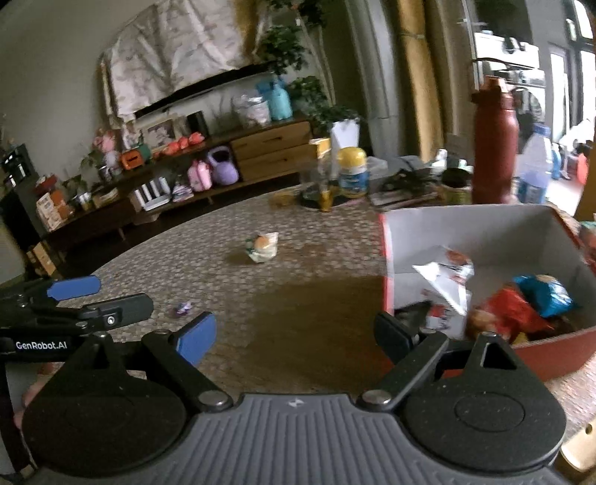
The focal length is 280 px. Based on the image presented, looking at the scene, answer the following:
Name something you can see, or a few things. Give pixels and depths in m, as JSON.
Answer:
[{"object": "red snack box", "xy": [484, 231], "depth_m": 0.327}, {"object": "pale draped sheet", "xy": [175, 49], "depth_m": 1.347}, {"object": "loose wrapped snack", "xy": [263, 246], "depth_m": 0.501}, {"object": "low wooden sideboard", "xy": [274, 147], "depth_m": 1.646}]

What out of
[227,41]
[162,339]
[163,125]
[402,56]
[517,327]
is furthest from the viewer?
[163,125]

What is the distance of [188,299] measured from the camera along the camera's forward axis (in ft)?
1.55

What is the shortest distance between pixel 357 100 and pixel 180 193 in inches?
53.57

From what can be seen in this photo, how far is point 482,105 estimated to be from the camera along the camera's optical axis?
384 mm

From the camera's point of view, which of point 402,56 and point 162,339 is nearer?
point 162,339

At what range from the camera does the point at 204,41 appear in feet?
4.42

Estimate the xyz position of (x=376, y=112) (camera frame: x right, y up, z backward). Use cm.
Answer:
(51.0, 85.8, -155.1)

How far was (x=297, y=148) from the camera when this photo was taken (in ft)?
5.46

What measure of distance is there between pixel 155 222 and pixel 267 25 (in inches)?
64.51

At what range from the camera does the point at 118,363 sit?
0.208 ft

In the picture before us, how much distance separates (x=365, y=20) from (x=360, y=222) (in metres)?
1.44

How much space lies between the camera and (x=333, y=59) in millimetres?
1485

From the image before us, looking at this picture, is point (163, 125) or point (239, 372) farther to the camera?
point (163, 125)

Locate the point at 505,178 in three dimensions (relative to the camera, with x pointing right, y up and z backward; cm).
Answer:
(41.5, 13.9, -42.4)

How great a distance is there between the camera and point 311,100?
1.62 meters

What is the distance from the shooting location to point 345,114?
157.8 centimetres

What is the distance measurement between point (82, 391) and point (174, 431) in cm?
2.9
